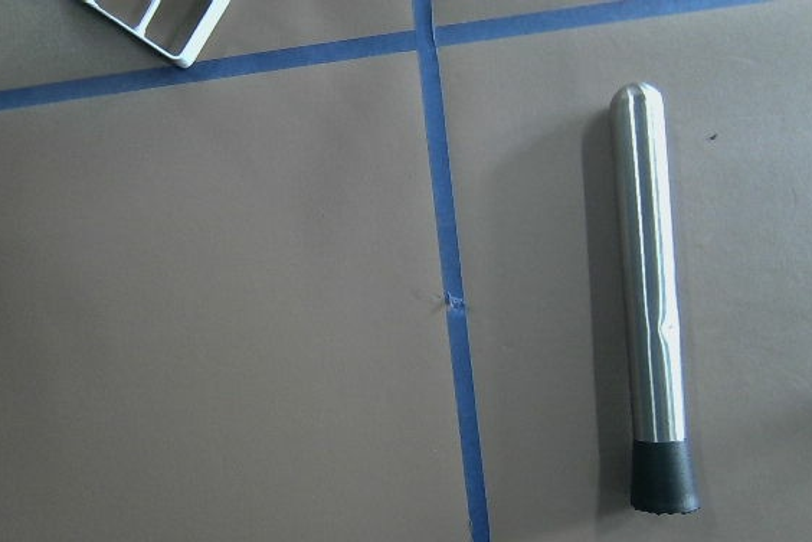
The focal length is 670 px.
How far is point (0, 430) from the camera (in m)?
0.364
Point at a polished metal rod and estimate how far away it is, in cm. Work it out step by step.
Location: (664, 489)
Opposite edges: (628, 86), (666, 512)
Size in pixels = sqrt((666 - 628)^2 + (512 - 86)^2) = 428 px
Real size ≈ 20.7 cm
Distance = focal length * real size / size in pixels = 670 * 20.7 / 428 = 32.4 cm
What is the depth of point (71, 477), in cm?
36.5
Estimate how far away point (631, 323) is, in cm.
33.2
